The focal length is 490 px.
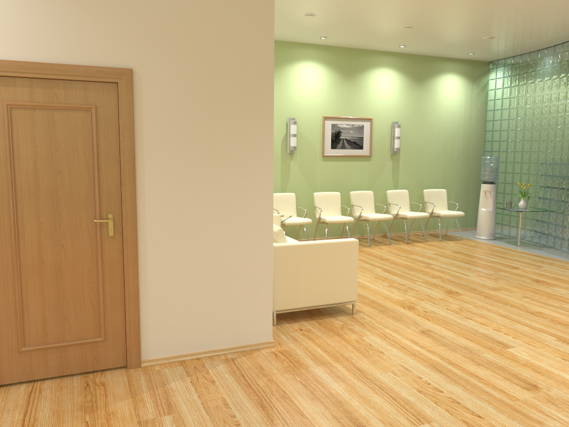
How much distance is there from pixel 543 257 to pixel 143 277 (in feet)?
21.0

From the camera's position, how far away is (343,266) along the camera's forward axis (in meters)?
4.68

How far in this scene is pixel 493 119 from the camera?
9655 millimetres

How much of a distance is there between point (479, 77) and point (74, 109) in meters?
8.50

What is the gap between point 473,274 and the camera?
252 inches

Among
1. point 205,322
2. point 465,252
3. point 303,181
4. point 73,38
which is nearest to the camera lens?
point 73,38

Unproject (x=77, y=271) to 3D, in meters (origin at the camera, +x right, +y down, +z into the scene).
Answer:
(-1.42, 0.39, 3.37)

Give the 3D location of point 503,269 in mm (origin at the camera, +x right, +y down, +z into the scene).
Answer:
(2986, 763, 6730)

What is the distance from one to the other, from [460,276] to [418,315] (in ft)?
6.01

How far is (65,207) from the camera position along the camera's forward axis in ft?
10.8

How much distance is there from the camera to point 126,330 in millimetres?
3528

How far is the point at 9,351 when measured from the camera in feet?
10.7

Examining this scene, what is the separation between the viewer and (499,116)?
31.2 ft

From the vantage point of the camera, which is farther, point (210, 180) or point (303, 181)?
point (303, 181)

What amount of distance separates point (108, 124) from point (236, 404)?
202 centimetres

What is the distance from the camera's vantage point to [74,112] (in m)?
3.25

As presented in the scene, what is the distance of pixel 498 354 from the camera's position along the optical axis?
388 centimetres

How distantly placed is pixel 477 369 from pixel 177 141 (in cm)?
274

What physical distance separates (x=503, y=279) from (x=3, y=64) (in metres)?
5.73

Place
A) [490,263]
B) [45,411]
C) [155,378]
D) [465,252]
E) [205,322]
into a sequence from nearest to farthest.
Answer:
1. [45,411]
2. [155,378]
3. [205,322]
4. [490,263]
5. [465,252]

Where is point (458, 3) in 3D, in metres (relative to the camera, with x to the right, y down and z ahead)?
(2.08, -2.52, 5.90)

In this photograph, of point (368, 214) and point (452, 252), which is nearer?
point (452, 252)
